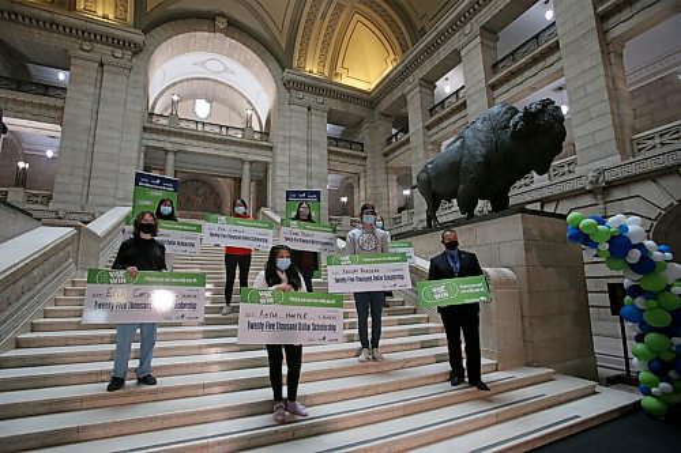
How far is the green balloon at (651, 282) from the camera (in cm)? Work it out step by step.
Endpoints: (639, 282), (666, 282)
Real size ≈ 29.8 cm
Size in the image = 666 − 639 = 27 px
Focal length ≈ 340 px
Distance from the camera = focal length × real size ÷ size in the image = 340 × 29.8 ÷ 27 = 375.3 cm
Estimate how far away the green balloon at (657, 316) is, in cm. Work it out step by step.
Endpoints: (642, 317), (671, 317)
Real size ≈ 31.0 cm
Size in the image = 671 − 642 = 29 px
Distance from the camera = focal length × real size ÷ size in the image = 340 × 31.0 ÷ 29 = 363.4 cm
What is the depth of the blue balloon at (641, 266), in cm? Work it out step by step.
Endpoints: (635, 273), (652, 259)
Real size ≈ 23.6 cm
Size in the image = √((652 − 635)² + (273 − 259)²) = 22 px
Distance from the camera = focal length × real size ÷ size in the image = 340 × 23.6 ÷ 22 = 364.7 cm
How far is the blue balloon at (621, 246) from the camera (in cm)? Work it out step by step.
Endpoints: (620, 234), (620, 258)
Real size ≈ 26.1 cm
Size in the image = 258 − 234 = 24 px
Distance from the camera = focal length × real size ÷ size in the image = 340 × 26.1 ÷ 24 = 369.8 cm
